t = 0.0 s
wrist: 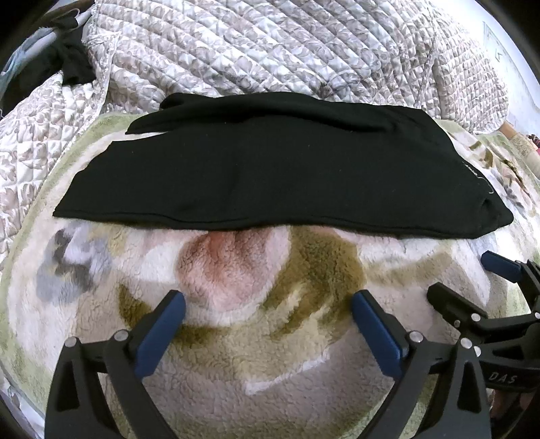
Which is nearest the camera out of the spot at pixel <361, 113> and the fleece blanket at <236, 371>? Looks like the fleece blanket at <236, 371>.
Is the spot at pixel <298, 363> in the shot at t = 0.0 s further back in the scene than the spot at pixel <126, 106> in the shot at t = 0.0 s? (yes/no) no
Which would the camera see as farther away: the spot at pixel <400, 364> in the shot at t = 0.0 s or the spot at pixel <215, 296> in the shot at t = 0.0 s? The more distant is the spot at pixel <215, 296> in the shot at t = 0.0 s.
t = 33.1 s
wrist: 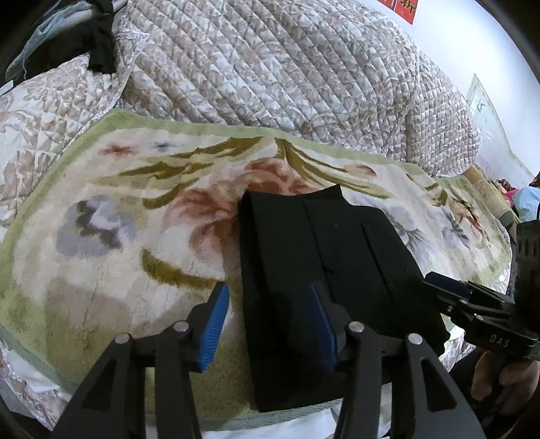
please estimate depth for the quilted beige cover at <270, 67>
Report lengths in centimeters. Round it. 38 centimeters or so.
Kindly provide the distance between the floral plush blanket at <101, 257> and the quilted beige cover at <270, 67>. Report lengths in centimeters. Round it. Somewhere around 50 centimeters.
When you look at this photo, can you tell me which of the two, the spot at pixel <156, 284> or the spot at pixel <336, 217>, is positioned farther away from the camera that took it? The spot at pixel <336, 217>, I'd say.
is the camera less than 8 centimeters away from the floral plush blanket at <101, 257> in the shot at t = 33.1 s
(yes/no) no
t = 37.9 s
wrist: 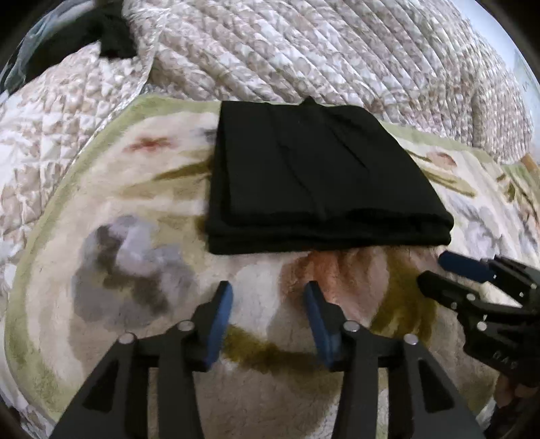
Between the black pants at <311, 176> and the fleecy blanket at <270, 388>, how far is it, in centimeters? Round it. Roughly 14 centimeters in a straight line.
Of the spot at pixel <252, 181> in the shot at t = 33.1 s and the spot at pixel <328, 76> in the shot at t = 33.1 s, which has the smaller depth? The spot at pixel <252, 181> in the shot at t = 33.1 s sits closer.
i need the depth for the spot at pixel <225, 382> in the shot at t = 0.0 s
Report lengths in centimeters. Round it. Approximately 8 centimeters.
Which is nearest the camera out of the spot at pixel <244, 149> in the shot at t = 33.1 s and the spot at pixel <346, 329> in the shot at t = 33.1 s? The spot at pixel <346, 329> in the shot at t = 33.1 s is nearer.
